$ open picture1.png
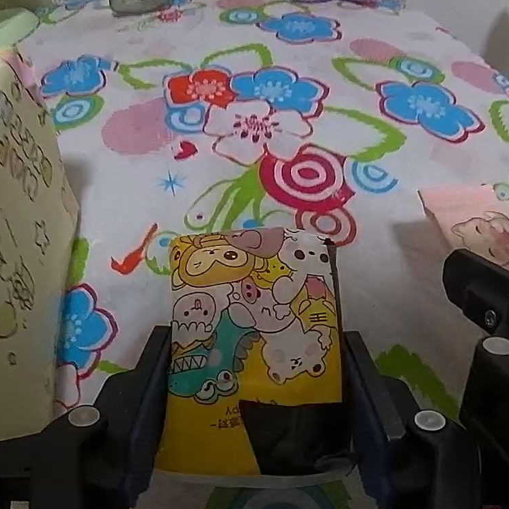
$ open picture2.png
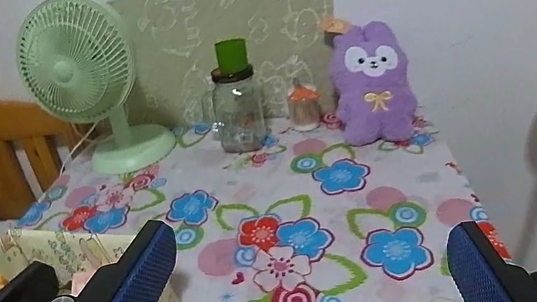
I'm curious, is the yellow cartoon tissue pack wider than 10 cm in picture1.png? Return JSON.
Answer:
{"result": false}
